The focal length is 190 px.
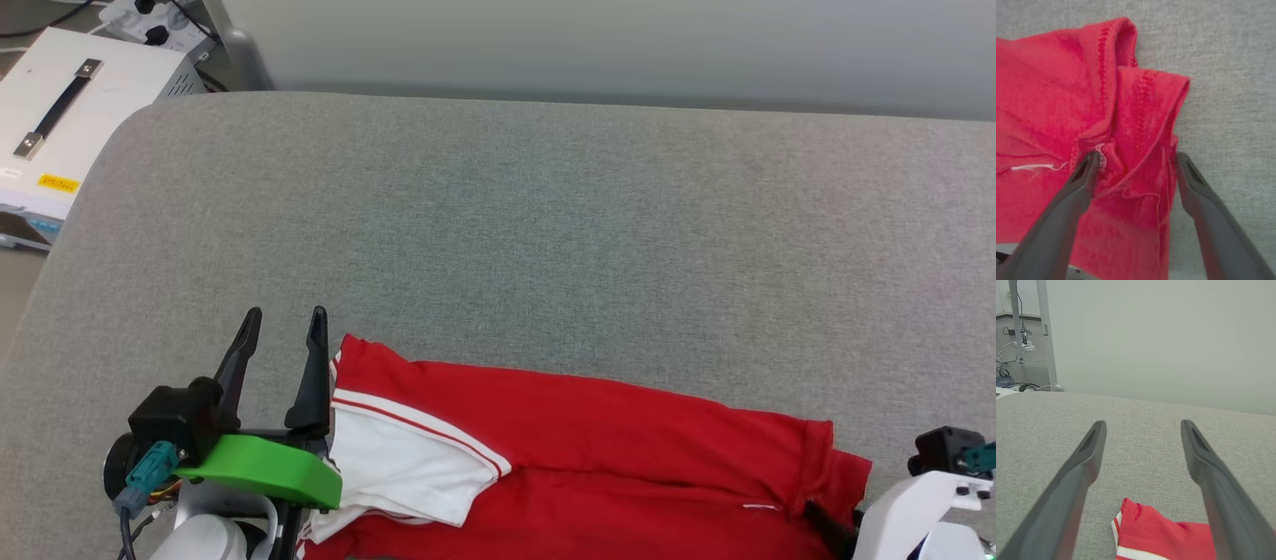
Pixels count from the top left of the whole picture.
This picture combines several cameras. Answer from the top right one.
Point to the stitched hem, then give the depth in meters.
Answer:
[1145,101], 0.091 meters

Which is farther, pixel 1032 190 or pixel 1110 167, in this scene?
pixel 1032 190

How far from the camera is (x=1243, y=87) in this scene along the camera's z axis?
0.09m

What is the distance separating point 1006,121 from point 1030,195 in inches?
2.00

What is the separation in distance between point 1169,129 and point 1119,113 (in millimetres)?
26

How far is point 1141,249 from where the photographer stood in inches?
4.38

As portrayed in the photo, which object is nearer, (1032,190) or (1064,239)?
(1064,239)

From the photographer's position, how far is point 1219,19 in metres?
0.09

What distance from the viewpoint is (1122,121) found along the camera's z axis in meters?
0.10

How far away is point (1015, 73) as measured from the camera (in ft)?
0.36

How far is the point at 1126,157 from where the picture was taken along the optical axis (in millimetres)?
101

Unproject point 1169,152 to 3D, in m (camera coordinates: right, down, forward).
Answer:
(0.017, 0.006, 0.099)

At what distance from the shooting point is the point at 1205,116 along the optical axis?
9.7cm

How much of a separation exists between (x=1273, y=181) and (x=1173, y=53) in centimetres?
8.0

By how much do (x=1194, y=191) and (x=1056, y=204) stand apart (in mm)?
54

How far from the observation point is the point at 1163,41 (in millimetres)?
98

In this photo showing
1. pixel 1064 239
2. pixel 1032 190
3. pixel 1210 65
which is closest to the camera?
pixel 1064 239

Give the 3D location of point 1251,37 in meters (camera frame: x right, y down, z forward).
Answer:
(0.054, -0.048, 0.089)
